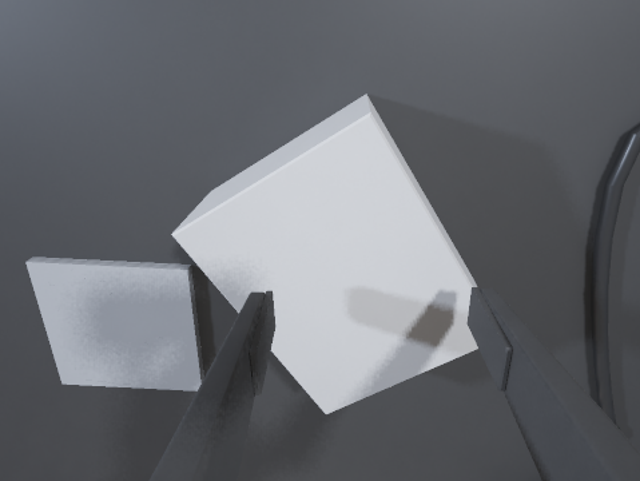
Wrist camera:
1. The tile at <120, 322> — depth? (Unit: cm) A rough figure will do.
About 21 cm
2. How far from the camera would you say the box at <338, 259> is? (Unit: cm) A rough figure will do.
About 14 cm
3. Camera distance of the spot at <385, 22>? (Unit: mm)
About 145 mm
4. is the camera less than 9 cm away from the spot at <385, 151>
No
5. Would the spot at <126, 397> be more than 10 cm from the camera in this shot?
Yes
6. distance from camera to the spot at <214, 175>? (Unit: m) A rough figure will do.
About 0.18 m
